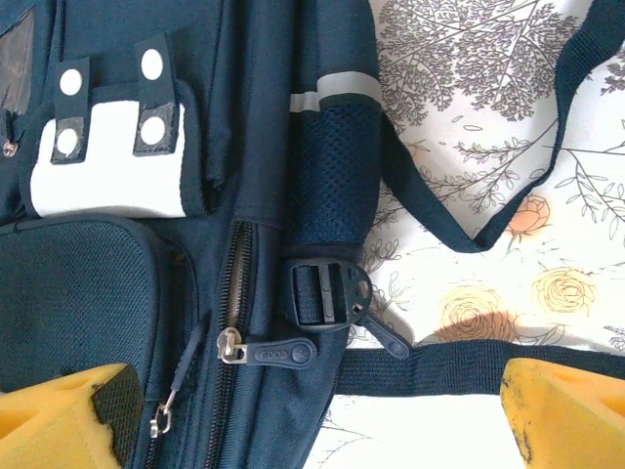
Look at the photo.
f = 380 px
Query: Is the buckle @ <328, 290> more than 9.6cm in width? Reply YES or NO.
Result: NO
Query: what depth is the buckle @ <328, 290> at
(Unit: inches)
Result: 6.5
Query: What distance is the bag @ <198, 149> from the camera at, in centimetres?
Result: 17.8
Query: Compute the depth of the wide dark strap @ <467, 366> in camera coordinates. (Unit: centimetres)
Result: 16.9
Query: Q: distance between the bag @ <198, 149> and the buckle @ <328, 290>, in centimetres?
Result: 8.9
